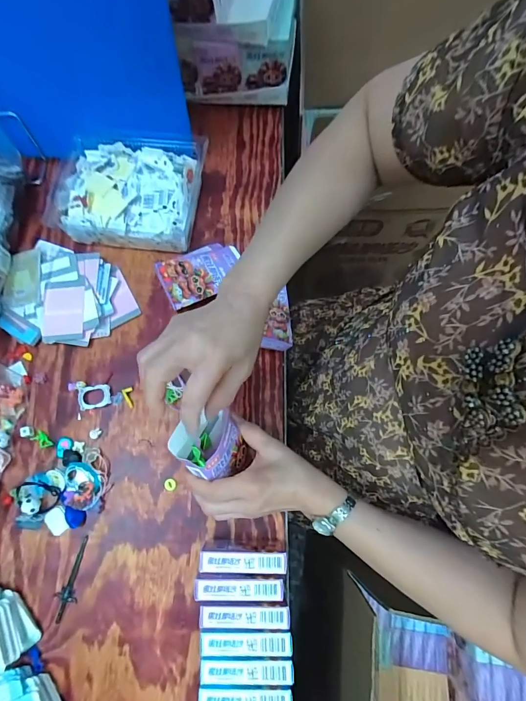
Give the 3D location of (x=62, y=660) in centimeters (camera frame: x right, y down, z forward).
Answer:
(-24.0, 37.2, 36.5)

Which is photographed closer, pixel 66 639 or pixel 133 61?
pixel 66 639

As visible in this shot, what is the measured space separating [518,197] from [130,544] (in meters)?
0.486

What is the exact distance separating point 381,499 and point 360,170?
34.7 cm

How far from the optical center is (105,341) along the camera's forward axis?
50.5cm

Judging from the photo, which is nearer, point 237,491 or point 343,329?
point 237,491

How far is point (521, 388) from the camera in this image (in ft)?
0.672

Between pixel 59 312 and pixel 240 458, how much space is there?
1.143 feet

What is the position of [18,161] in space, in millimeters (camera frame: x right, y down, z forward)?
(-387, -292, 575)

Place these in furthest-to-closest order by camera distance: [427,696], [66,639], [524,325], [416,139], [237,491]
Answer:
[427,696] > [66,639] > [237,491] > [416,139] > [524,325]

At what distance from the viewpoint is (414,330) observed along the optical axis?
269mm

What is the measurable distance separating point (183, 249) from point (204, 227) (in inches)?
2.52

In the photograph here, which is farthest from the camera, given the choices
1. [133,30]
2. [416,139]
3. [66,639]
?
[133,30]

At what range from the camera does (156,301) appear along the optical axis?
525mm

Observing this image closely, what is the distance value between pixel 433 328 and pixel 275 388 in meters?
0.255

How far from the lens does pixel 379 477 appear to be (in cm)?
39.4

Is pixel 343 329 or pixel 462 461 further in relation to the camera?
pixel 343 329

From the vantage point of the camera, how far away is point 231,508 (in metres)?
0.335

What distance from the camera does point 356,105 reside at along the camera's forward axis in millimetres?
340

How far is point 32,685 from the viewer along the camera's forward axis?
335mm

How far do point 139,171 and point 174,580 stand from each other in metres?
0.575

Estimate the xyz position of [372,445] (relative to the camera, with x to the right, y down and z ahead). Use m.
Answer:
(0.118, 0.106, 0.385)

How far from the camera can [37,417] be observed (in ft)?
1.519
